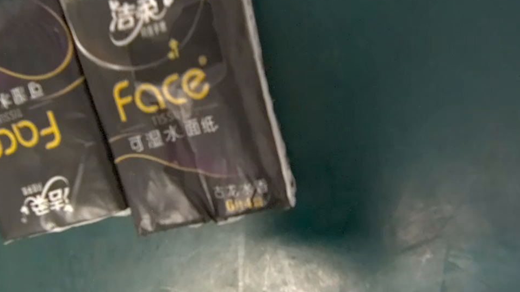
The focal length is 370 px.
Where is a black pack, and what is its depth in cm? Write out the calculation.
Position in the image: (167, 43)
Edge pixels: (97, 108), (263, 72)
Span in pixels = √((263 − 97)² + (108 − 72)²) = 170 px
True span ≈ 4.5 cm
Depth = focal length × true span ÷ span in pixels = 370 × 4.5 ÷ 170 = 9.8 cm
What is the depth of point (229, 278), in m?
0.13
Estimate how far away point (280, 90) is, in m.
0.11
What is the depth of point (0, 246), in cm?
14.6
